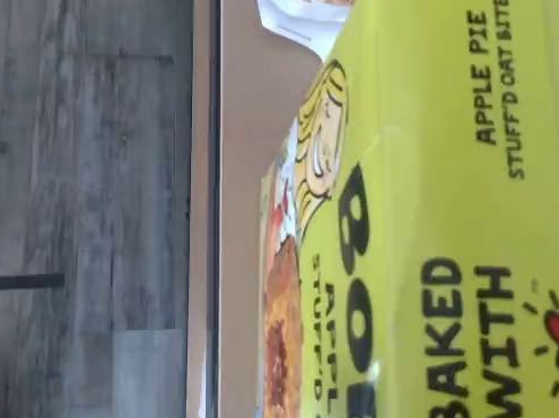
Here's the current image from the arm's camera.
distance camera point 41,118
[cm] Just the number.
102.1
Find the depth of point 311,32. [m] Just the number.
0.289
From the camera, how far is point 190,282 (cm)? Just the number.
91.9
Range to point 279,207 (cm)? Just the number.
23.0
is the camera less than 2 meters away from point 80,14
yes
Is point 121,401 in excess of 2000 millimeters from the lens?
no
